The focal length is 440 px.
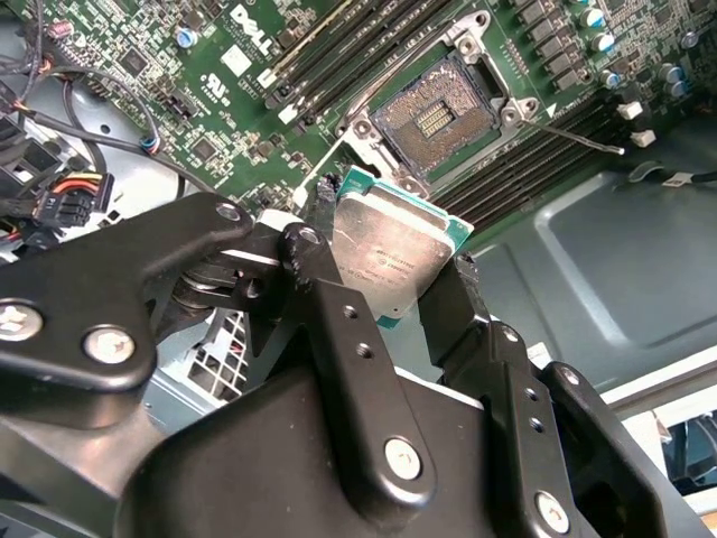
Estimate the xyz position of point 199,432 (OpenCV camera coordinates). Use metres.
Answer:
(-0.022, 0.023, 0.061)

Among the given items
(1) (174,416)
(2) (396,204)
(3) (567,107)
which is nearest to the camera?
(2) (396,204)

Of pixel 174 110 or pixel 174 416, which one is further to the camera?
pixel 174 416

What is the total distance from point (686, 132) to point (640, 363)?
0.509ft

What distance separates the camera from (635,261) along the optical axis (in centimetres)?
22.0

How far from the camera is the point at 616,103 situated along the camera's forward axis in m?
0.25

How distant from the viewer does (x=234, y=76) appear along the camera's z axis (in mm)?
249

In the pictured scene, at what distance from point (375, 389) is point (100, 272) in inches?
1.97

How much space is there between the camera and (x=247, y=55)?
0.24 m

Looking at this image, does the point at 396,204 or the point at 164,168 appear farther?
the point at 164,168

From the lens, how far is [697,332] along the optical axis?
17.7cm

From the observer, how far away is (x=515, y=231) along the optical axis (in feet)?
0.96

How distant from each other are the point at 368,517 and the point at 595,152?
27.3 centimetres

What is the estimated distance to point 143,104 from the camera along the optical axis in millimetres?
251

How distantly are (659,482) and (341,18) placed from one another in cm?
23.4

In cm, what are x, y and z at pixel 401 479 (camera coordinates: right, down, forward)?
(0.6, 3.0, 6.1)

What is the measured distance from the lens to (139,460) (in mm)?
61

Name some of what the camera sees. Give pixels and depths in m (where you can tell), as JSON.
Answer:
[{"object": "thin wire lever", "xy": [577, 138]}, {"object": "cpu", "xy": [394, 249], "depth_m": 0.148}]
